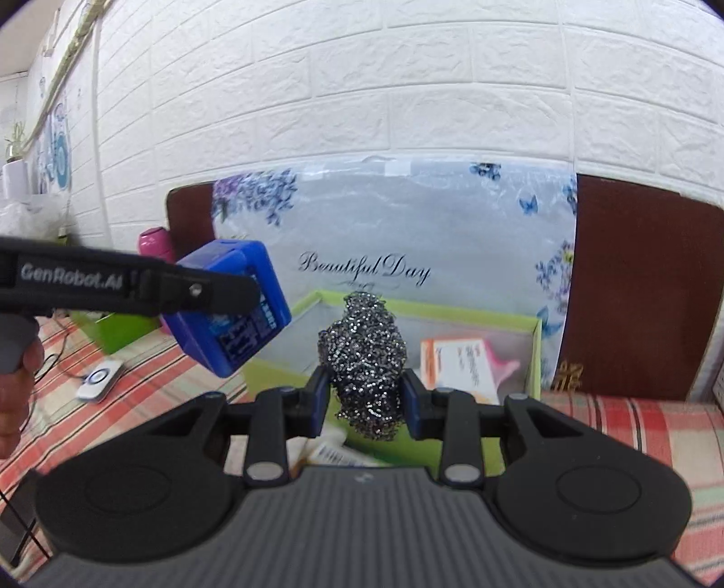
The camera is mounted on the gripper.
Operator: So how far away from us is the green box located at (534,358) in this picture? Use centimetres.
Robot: about 27.2 centimetres
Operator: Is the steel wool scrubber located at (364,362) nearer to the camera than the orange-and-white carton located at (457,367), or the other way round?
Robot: the steel wool scrubber
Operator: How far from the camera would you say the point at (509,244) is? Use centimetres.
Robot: about 31.1 centimetres
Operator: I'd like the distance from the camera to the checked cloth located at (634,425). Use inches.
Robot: about 9.7 inches
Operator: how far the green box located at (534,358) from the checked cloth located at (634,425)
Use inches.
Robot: about 6.1 inches
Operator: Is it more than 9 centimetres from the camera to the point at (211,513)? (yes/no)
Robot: no
